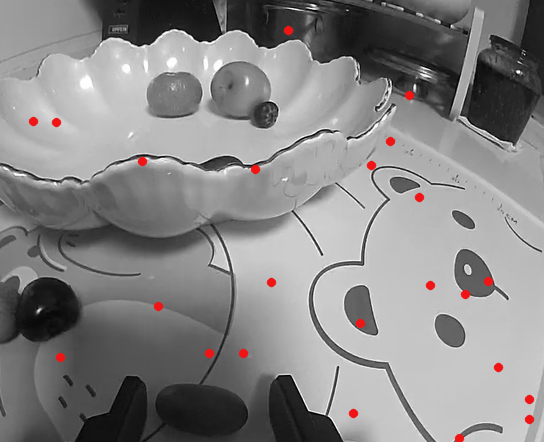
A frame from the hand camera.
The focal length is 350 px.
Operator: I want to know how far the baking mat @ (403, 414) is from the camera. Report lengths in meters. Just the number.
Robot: 0.12
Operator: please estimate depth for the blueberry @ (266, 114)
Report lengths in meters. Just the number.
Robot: 0.27
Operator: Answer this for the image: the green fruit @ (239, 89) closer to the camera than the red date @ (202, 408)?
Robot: no
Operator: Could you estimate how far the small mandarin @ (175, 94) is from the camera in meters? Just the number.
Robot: 0.27
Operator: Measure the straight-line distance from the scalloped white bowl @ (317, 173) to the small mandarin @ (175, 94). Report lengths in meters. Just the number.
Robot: 0.18
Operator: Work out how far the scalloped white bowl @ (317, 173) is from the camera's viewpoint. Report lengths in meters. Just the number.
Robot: 0.14
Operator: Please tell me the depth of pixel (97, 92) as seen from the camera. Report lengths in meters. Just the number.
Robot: 0.28
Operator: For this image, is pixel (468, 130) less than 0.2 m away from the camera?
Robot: no
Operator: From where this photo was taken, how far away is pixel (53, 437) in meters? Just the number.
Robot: 0.09
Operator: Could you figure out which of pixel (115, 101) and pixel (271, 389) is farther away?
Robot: pixel (115, 101)
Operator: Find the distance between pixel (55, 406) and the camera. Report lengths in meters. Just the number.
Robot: 0.10
